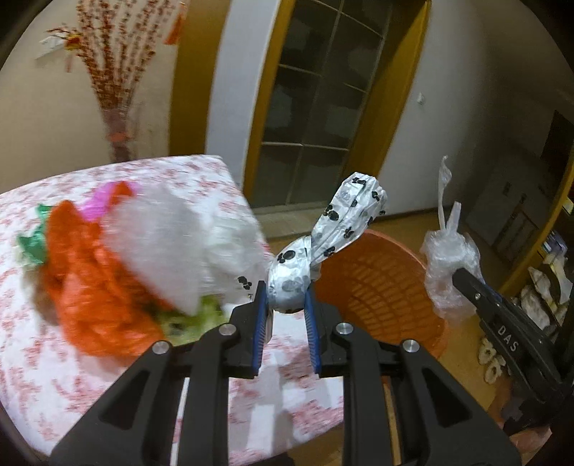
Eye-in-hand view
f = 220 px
<question>I'd like to know which is nearer the camera: point x=282, y=280 or point x=446, y=85.</question>
<answer>Point x=282, y=280.</answer>
<question>Which is closest to the camera between point x=464, y=155 and point x=365, y=89?</question>
<answer>Point x=365, y=89.</answer>
<question>Is distance camera to point x=325, y=194 smaller than 0.89 meters?</question>
<answer>No.</answer>
<question>what's the real distance point x=446, y=85 to point x=412, y=163</question>
<answer>~0.86 meters.</answer>
<question>Work out how far point x=464, y=155 is from point x=365, y=89.</question>
<answer>~2.04 meters.</answer>
<question>Where along the depth axis is point x=266, y=229, counting from the camera?</question>
<answer>~1.54 meters.</answer>
